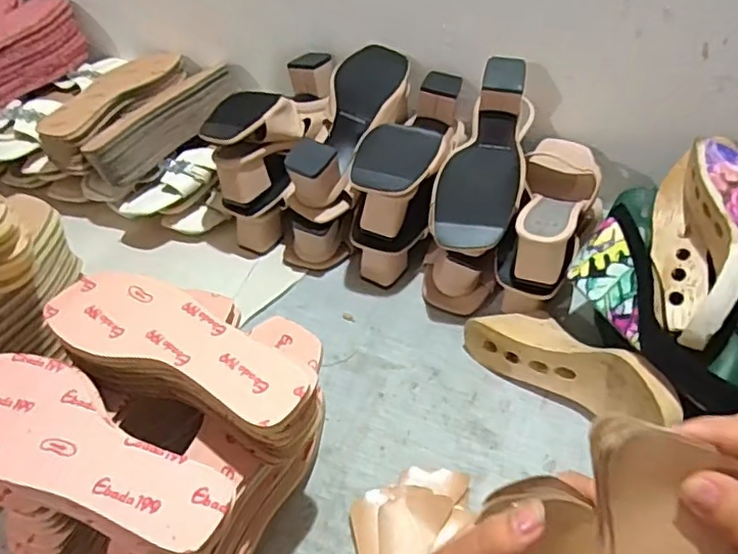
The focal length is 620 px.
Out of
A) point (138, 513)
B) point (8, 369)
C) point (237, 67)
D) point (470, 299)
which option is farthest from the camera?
point (237, 67)

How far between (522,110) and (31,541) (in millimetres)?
683

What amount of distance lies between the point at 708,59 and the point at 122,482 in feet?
2.31

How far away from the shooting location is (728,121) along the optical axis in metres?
0.71

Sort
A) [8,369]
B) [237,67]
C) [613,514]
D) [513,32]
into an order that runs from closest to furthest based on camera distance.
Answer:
[613,514]
[8,369]
[513,32]
[237,67]

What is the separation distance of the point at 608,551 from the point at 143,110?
808mm

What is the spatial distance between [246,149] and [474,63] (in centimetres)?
33.0

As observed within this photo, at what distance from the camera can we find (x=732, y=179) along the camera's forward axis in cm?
62.2

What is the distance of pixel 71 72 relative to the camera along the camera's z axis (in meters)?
0.95

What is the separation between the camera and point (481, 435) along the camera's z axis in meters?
0.63

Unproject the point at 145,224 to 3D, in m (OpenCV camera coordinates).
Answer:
(-0.310, -0.073, 0.856)

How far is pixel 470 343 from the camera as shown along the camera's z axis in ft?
2.26

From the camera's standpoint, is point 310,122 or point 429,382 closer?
point 429,382

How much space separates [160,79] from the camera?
0.90m

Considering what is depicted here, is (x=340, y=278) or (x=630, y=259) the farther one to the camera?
(x=340, y=278)

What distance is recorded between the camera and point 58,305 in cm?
52.2

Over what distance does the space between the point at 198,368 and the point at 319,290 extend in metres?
0.31

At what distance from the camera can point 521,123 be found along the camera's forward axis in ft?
2.54

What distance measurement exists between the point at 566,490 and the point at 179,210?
66.6cm

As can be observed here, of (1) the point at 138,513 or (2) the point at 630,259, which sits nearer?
(1) the point at 138,513

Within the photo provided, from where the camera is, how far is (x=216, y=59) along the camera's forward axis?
95.5 cm

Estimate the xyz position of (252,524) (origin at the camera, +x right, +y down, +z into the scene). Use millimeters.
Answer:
(-98, 210, 522)

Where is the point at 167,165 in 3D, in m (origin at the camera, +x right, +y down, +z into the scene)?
(-0.271, -0.150, 0.828)
